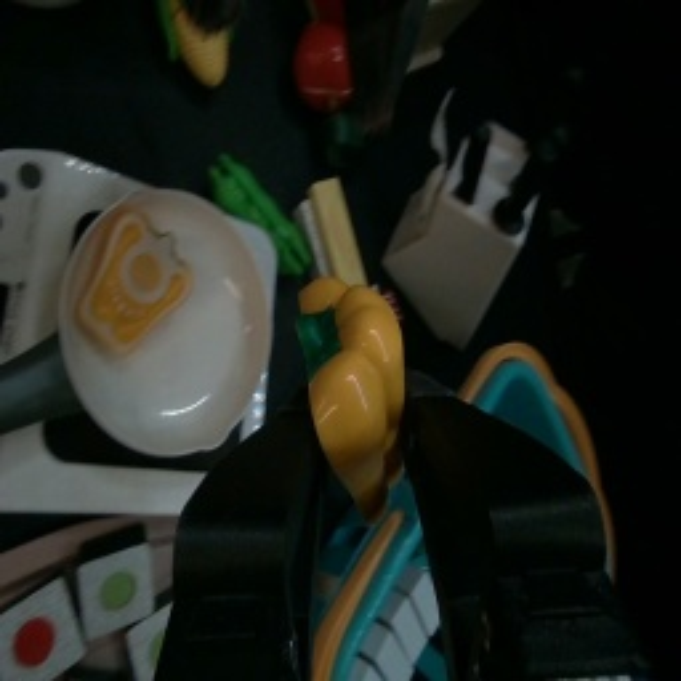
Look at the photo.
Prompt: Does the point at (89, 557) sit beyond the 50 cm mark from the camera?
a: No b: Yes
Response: a

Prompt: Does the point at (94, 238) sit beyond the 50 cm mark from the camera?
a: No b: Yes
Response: a

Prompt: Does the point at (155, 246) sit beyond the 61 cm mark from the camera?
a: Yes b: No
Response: b

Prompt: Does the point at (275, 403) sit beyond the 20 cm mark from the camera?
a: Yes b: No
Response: a

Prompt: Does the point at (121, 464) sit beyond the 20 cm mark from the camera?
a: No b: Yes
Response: b

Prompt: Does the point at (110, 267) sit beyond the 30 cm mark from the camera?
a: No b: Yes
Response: a

